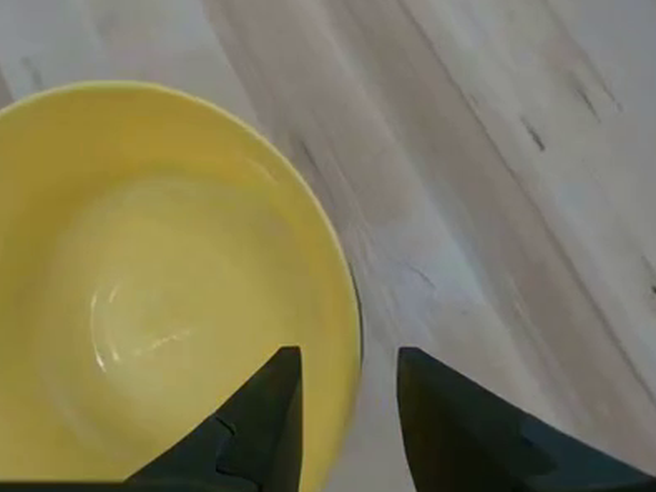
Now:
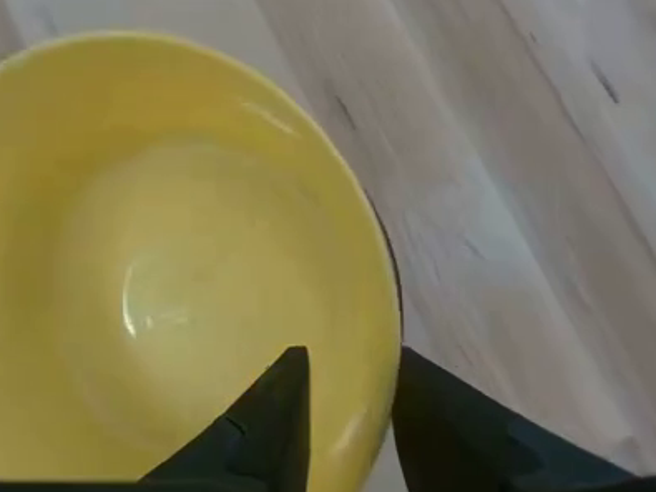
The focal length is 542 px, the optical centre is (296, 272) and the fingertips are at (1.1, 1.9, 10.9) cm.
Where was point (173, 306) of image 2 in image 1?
[152, 328]
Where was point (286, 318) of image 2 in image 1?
[259, 337]
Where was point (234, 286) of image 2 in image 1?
[212, 309]
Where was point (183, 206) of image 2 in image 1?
[165, 236]
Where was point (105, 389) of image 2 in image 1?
[89, 406]
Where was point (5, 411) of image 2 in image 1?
out of view
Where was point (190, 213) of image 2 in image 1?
[171, 242]
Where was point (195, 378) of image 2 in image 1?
[172, 396]
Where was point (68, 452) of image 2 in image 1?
[49, 465]
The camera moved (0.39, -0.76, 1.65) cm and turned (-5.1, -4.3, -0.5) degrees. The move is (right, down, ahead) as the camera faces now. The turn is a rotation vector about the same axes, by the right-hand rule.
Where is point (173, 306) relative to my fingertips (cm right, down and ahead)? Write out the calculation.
In image 1: (152, 328)
Lens distortion: small
Corrected for the turn = (152, 328) rotated by (5.1, 4.3, 0.5) degrees = (195, 278)
Parallax in y = 278 − 306 = -28 px
Pixels from centre = 278 − 272 = 6 px
Depth = (focal length × move down − pixels from centre × move ahead) / parallax = (542 × (-0.76) − 6 × 1.65) / (-28) = (-411.92 − 9.9) / (-28) = -421.82 / (-28) = 15.1 cm
Right of the camera = (x − centre x) × depth / focal length = (173 − 296) × 15.1 / 542 = -3.4 cm
Down from the camera = (y − centre y) × depth / focal length = (306 − 272) × 15.1 / 542 = 0.9 cm
Offset = (right, down, depth) − fingertips = (-3.4, 0.9, 15.1) − (1.1, 1.9, 10.9) = (-4.5, -1.0, 4.2) cm
Would the fingertips close on that exact spot? no
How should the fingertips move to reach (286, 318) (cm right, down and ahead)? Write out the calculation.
In image 1: (259, 337)
Lens distortion: small
Corrected for the turn = (259, 337) rotated by (5.1, 4.3, 0.5) degrees = (300, 288)
Parallax in y = 288 − 318 = -30 px
Pixels from centre = 288 − 272 = 16 px
Depth = (focal length × move down − pixels from centre × move ahead) / parallax = (542 × (-0.76) − 16 × 1.65) / (-30) = (-411.92 − 26.4) / (-30) = -438.32 / (-30) = 14.6 cm
Right of the camera = (x − centre x) × depth / focal length = (286 − 296) × 14.6 / 542 = -0.3 cm
Down from the camera = (y − centre y) × depth / focal length = (318 − 272) × 14.6 / 542 = 1.2 cm
Offset = (right, down, depth) − fingertips = (-0.3, 1.2, 14.6) − (1.1, 1.9, 10.9) = (-1.4, -0.7, 3.7) cm
Would the fingertips close on that exact spot? no
